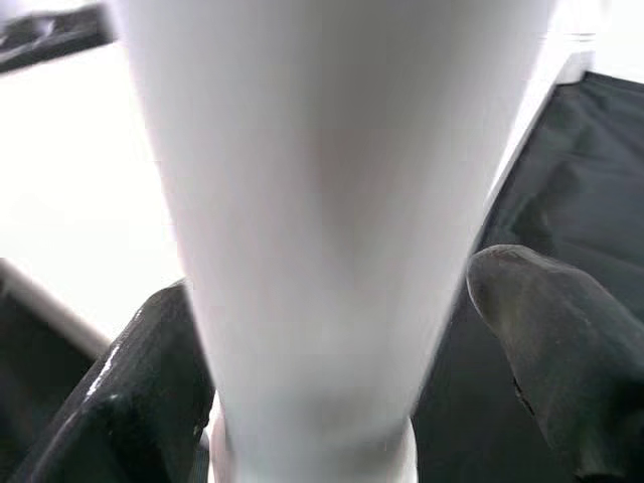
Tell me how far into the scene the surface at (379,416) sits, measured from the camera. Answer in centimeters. 6.7cm
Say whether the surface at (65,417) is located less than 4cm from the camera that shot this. no
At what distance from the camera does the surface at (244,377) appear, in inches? 2.5in
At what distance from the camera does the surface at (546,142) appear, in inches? 13.0in
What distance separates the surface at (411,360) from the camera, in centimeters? 7.0cm
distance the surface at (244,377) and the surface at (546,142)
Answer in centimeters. 34.4cm
